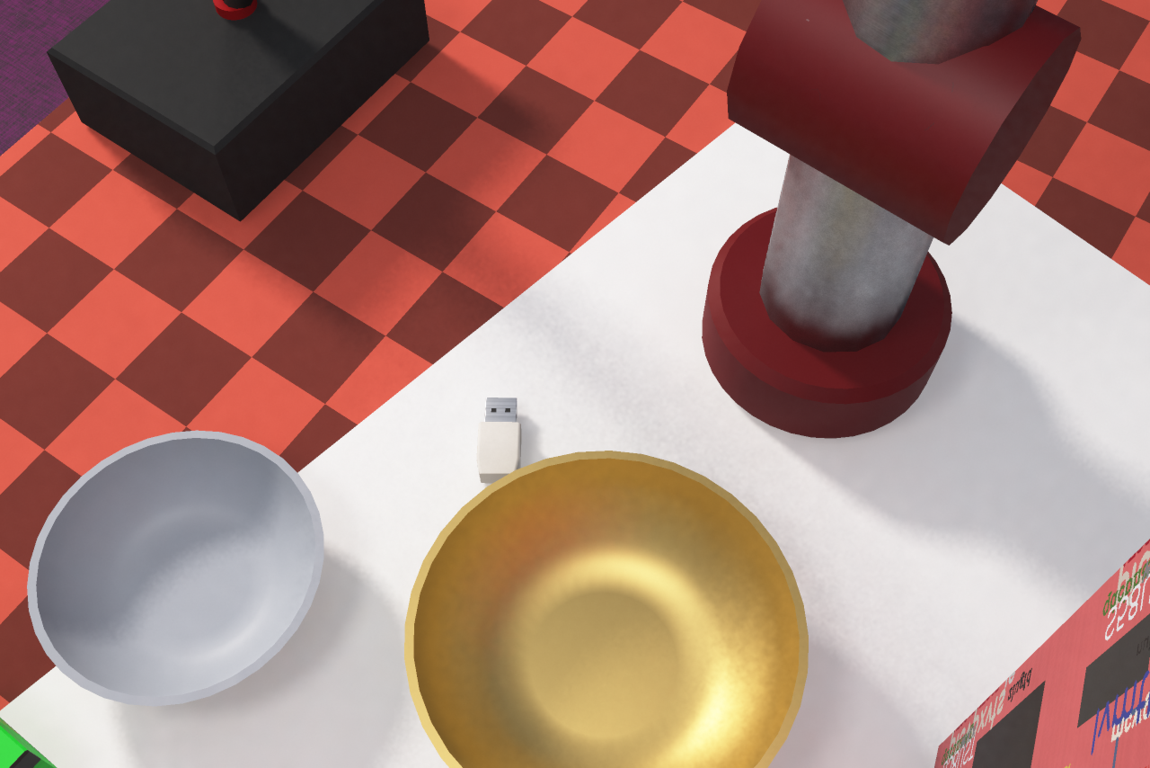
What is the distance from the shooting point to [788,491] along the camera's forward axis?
1.542 ft

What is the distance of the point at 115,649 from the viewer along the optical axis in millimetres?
431

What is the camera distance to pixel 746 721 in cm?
41.1

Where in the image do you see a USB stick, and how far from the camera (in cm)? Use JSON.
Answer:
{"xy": [499, 440], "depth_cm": 46.9}

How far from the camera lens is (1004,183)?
21.46 inches

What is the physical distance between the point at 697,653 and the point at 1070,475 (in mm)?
160

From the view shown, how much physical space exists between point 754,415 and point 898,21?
18.3 cm

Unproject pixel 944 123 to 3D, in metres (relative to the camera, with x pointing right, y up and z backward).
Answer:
(0.099, 0.070, -0.338)

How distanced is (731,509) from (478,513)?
0.283 ft

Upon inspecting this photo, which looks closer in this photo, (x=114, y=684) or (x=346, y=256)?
(x=114, y=684)

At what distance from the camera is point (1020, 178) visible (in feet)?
1.793

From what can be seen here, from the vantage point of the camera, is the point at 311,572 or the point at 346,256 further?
the point at 346,256

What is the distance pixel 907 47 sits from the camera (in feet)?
1.106

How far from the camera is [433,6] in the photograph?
1.959 ft

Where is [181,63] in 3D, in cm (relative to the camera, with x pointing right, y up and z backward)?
(-16.1, 13.1, -51.5)

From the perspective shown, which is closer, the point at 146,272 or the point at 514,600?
the point at 514,600

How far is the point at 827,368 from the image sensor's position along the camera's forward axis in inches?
17.95

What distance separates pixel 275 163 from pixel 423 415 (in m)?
0.133
